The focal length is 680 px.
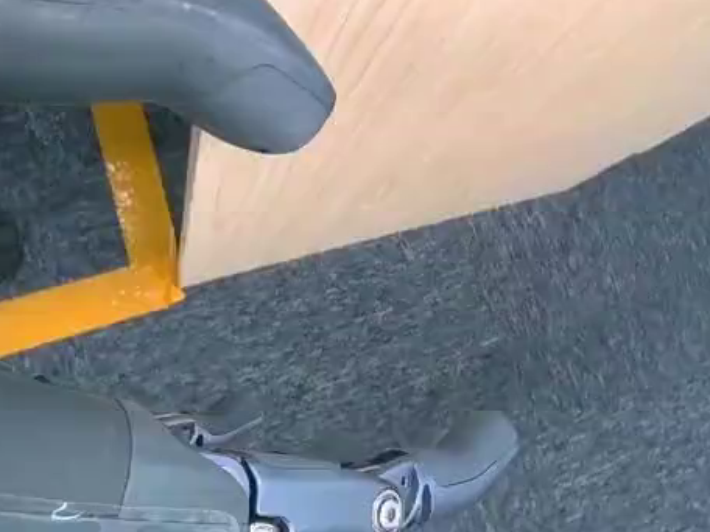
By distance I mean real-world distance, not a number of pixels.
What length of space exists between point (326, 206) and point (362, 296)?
25.1cm

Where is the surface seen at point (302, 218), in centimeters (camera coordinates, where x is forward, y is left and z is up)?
(65.9, 5.2, 4.6)

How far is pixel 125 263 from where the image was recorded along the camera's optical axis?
0.811m

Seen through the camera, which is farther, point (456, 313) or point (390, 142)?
point (456, 313)

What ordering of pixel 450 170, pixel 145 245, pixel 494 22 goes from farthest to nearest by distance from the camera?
pixel 145 245 > pixel 450 170 > pixel 494 22

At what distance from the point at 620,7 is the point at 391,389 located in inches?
22.49

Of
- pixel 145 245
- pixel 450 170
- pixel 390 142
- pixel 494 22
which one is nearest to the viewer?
pixel 494 22

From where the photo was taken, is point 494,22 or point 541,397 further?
point 541,397

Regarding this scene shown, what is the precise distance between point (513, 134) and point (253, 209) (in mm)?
234

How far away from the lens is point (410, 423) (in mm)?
853

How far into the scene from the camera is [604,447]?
2.981 ft

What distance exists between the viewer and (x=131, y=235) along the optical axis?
81.9cm

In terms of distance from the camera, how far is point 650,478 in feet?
3.004

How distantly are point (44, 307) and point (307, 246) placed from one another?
1.038ft

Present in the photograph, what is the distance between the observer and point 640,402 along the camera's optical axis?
0.934 meters

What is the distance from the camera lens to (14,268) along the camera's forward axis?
774 millimetres

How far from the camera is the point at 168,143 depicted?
85.2 cm

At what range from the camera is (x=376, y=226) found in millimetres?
815

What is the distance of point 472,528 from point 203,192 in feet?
1.910

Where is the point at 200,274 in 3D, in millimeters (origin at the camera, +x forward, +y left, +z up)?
(780, 181, -10)

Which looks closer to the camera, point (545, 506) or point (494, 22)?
point (494, 22)

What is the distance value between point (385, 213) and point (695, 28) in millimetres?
369

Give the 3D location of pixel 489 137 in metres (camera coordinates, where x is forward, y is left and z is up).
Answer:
(0.572, -0.113, 0.108)
